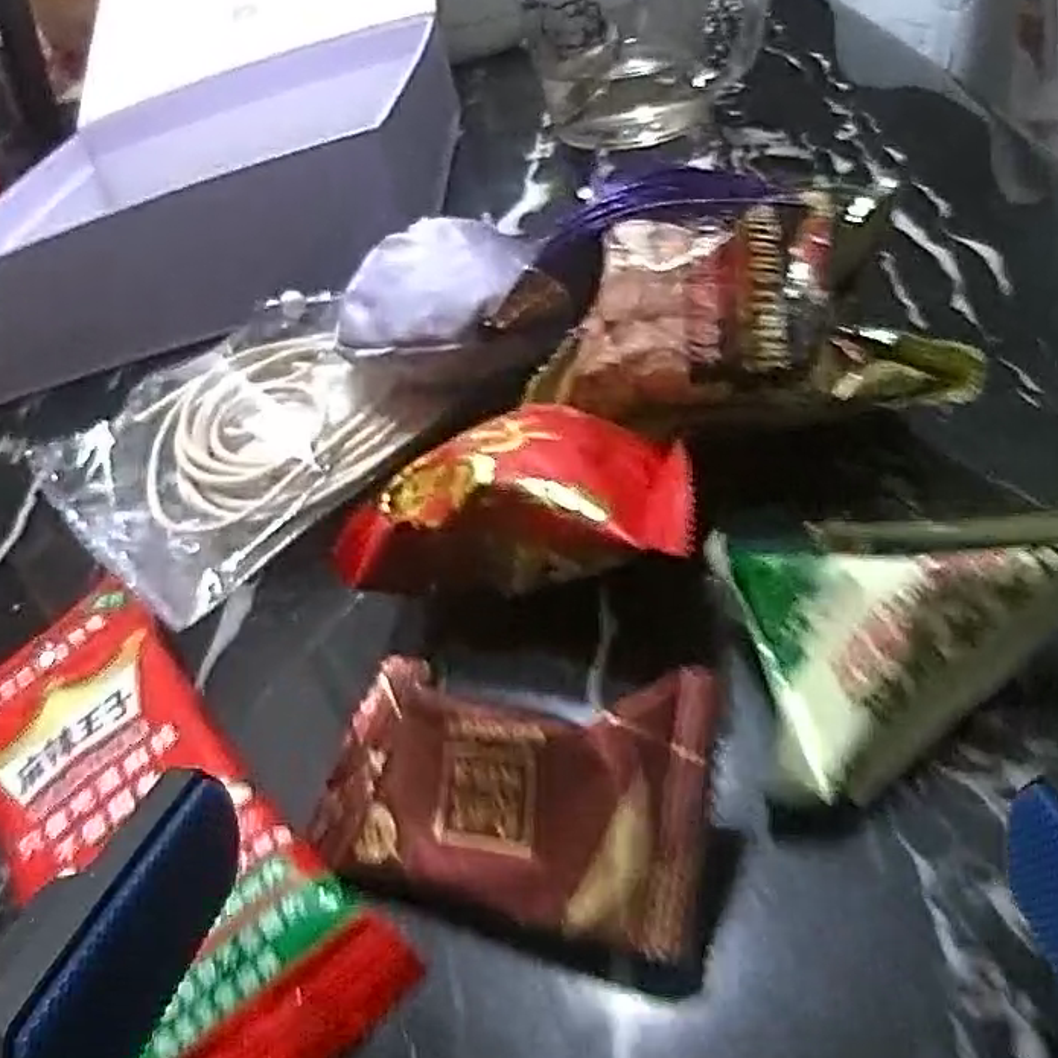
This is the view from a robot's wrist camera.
[request] Hey, how wide's the small red packet at [516, 503]?
1. 3.3 centimetres
2. 1.7 centimetres
[reply] 1.
[request] I'd like the distance from the camera to the purple pouch.
1. 22.0 centimetres
2. 133.0 centimetres
3. 40.1 centimetres
4. 73.0 centimetres
[reply] 1.
[request] Order the small red packet at [516, 503] and the dark brown packet at [516, 799] by distance to the camera: which is closest?
1. the dark brown packet
2. the small red packet
[reply] 1.
[request] How far into the scene is the green triangular packet at [888, 632], counting from the camera?
1. 13.4 centimetres
2. 1.9 centimetres
3. 7.0 centimetres
4. 3.7 centimetres
[reply] 1.
[request] What would a ruler say the small red packet at [516, 503] is, lengthwise?
1. 4.3 centimetres
2. 6.8 centimetres
[reply] 2.
[request] Checking: how far is the long red packet at [92, 737] from my camera right now?
1. 73.6 centimetres
2. 34.2 centimetres
3. 15.9 centimetres
4. 7.4 centimetres
[reply] 3.
